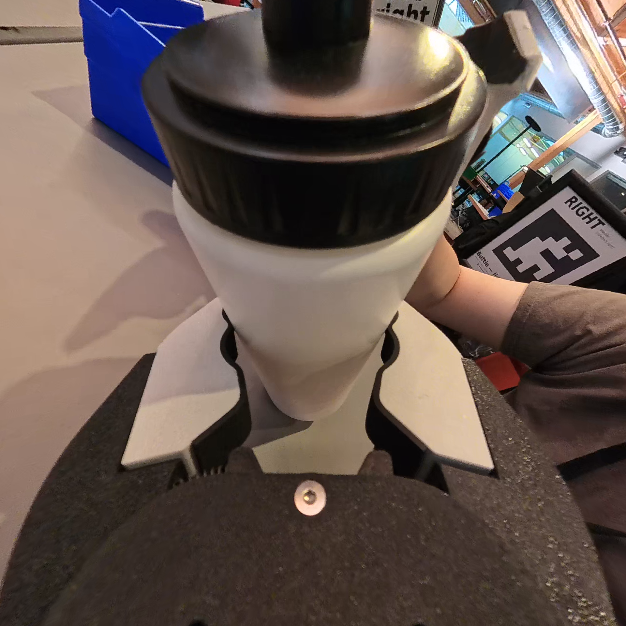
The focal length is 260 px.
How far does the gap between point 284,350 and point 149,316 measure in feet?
0.51

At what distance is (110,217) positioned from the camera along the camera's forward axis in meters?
0.22

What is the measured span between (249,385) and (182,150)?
0.630 ft

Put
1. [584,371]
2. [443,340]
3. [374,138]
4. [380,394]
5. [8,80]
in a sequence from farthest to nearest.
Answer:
[584,371] > [8,80] > [443,340] > [380,394] > [374,138]

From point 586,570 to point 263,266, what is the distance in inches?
3.07

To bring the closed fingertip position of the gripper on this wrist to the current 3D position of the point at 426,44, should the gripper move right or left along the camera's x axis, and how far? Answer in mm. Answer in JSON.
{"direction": "right", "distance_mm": 22}

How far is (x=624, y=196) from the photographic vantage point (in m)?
3.96

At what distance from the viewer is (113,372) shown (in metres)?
0.16

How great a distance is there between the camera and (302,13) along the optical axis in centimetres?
4.3

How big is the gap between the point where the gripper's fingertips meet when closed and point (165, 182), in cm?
24.3

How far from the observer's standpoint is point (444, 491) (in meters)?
0.06

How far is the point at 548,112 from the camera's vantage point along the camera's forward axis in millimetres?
4562

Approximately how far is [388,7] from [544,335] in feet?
1.26

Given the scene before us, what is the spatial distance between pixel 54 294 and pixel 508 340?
49.2 cm

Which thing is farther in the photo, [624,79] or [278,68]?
[624,79]

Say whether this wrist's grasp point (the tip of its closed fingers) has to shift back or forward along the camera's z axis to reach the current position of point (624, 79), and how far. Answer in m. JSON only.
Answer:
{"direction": "forward", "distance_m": 3.710}

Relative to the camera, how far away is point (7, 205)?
0.18 metres

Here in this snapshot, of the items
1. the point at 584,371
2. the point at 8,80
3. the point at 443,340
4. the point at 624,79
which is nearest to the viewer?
the point at 443,340

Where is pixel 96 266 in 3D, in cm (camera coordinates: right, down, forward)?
(-15.7, -3.3, 19.1)

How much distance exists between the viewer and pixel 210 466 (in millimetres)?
67

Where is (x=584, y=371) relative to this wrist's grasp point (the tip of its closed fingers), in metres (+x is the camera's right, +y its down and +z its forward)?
(0.335, 0.080, 0.179)

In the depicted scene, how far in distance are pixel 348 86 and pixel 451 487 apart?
7.7cm

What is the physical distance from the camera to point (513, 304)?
0.36m

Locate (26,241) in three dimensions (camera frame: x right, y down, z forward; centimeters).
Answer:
(-18.9, -4.7, 17.3)

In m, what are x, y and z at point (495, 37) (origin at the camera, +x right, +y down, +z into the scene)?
(0.054, -0.081, 0.077)

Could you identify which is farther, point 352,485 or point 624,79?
point 624,79

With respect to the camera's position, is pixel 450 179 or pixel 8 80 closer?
pixel 450 179
